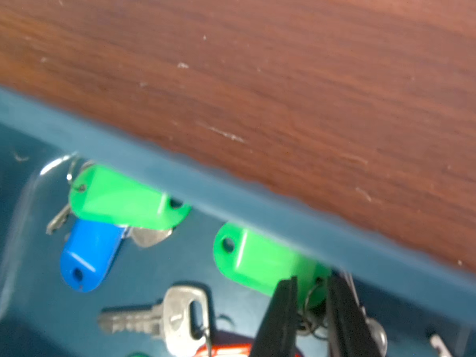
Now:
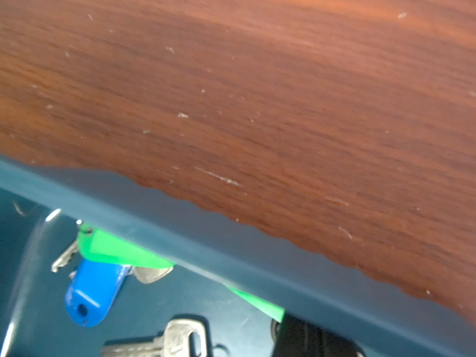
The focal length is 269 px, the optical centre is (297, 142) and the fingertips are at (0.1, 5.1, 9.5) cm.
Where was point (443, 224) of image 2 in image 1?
out of view
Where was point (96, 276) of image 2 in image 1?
[91, 237]
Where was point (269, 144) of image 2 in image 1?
[277, 95]
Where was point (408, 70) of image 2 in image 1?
[440, 6]
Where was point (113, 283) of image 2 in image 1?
[109, 245]
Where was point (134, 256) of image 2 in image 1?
[130, 215]
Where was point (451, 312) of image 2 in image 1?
out of view
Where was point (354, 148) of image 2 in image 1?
[375, 98]
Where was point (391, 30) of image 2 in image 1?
out of view
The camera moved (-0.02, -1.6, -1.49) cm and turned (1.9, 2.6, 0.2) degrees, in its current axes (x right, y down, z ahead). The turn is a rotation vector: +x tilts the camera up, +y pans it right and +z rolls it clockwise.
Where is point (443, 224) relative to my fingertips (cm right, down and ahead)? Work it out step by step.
Same point in image 1: out of view, so can't triangulate
Estimated depth ~ 12.0 cm
Right of the camera ~ 6.5 cm
Down from the camera ~ 3.4 cm
From the fingertips = (right, down, depth) - fingertips = (6.5, 3.4, 12.0) - (0.1, 5.1, 9.5) = (6.4, -1.7, 2.5) cm
If I closed now, would that point be between the fingertips? no
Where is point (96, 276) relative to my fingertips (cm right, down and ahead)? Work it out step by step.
Same point in image 1: (91, 237)
Lens distortion: small
With the camera's turn undone = (91, 237) rotated by (-1.9, -2.6, -0.2) degrees = (68, 252)
Shift in x = 68 - 96 = -28 px
Pixels from centre = 68 - 297 = -229 px
Depth = (focal length * move right - pixels from centre * move ahead) / shift = (269 * (-0.02) - (-229) * (-1.49)) / (-28) = (-5.38 - 341.21) / (-28) = -346.59 / (-28) = 12.4 cm
Right of the camera ~ -9.4 cm
Down from the camera ~ 5.8 cm
From the fingertips = (right, down, depth) - fingertips = (-9.4, 5.8, 12.4) - (0.1, 5.1, 9.5) = (-9.5, 0.7, 2.9) cm
If I closed now, would that point be between the fingertips? no
